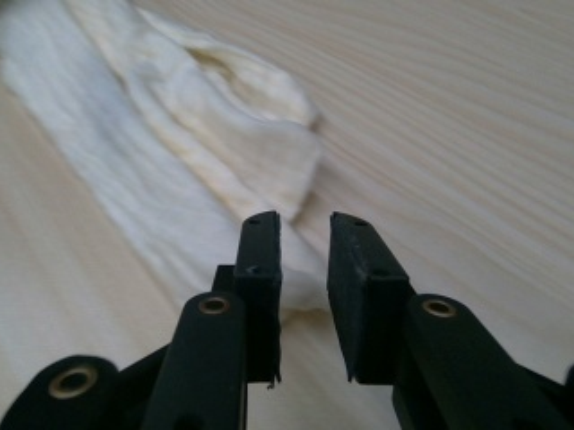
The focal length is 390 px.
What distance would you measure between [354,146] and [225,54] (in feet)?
0.300

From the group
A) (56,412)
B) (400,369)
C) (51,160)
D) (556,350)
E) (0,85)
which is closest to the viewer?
(56,412)

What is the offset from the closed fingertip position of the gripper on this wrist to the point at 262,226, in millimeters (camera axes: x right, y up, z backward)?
(-8, 4, 23)

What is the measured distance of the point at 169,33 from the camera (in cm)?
23.1

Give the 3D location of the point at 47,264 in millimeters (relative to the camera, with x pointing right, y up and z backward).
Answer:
(-103, -21, -161)

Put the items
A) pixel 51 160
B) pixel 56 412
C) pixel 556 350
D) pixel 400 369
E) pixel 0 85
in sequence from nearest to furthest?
pixel 56 412 < pixel 400 369 < pixel 556 350 < pixel 51 160 < pixel 0 85

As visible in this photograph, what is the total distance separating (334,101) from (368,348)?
6.18 inches

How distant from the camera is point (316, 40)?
0.232m

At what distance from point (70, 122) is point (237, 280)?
0.179 m

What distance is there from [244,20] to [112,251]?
16.9 cm

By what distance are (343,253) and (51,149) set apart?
0.584 feet

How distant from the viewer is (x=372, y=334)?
0.074m

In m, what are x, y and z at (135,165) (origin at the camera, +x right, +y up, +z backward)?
(-0.073, 0.024, -0.184)

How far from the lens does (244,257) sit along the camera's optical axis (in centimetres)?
7.7

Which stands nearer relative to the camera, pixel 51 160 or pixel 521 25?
pixel 51 160

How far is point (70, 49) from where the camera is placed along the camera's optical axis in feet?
0.754

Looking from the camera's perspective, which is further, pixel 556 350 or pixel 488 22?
pixel 488 22

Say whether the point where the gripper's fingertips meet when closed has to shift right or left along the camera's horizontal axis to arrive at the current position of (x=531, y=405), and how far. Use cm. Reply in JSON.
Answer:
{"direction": "right", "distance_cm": 2.8}

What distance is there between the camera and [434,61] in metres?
0.219

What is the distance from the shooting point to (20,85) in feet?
0.722

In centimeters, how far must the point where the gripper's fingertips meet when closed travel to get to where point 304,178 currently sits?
5.8

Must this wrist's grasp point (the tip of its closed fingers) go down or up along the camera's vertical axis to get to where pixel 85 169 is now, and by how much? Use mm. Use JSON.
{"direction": "up", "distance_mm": 29}

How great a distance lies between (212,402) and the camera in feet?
0.160

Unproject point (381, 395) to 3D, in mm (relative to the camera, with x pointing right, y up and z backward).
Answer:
(31, -60, -132)

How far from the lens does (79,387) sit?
5.4 cm

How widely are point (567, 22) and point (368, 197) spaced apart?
0.570 feet

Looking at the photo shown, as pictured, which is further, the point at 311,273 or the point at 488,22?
the point at 488,22
